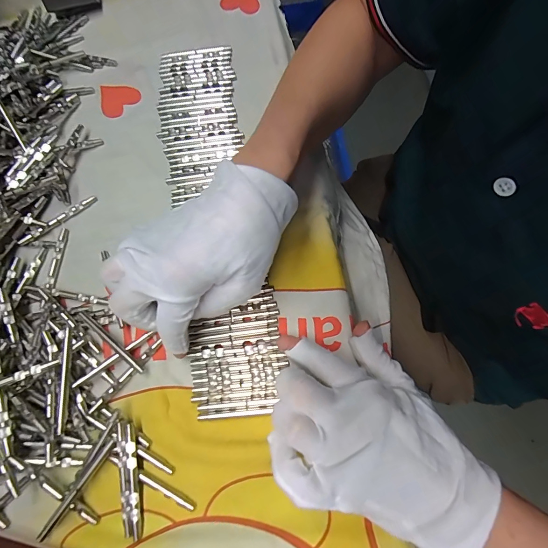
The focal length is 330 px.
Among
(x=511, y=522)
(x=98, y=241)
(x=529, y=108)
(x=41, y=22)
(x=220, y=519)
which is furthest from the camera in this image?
(x=41, y=22)

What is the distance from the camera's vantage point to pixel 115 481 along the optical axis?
22.2 centimetres

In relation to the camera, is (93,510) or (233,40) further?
(233,40)

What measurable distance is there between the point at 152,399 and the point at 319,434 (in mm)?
124

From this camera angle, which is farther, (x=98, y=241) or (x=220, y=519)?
(x=98, y=241)

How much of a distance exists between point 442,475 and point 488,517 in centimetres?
2.9

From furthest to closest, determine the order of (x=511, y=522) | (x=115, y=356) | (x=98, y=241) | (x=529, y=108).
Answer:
(x=98, y=241) > (x=115, y=356) > (x=511, y=522) > (x=529, y=108)

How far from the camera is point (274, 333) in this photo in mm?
240

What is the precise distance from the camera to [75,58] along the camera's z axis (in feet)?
1.061

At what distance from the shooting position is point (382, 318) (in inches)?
13.72

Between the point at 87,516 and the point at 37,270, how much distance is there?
0.180 metres

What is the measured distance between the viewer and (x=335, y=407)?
0.590ft

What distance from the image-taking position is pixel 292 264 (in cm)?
25.5

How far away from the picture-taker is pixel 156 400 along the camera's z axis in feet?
0.763

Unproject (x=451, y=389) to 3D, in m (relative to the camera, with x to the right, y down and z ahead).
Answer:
(0.210, 0.137, 0.394)

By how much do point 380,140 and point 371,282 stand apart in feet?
1.298

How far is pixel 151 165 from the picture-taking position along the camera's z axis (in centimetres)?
29.2

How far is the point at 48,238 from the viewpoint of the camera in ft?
0.901

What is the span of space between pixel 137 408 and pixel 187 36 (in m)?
0.340

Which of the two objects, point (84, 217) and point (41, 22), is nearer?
point (84, 217)

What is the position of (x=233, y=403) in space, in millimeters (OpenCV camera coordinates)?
(-28, 88, 227)

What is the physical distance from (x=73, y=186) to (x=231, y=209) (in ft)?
0.622

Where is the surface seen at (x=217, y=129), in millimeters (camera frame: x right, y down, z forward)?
(-50, -128, 294)
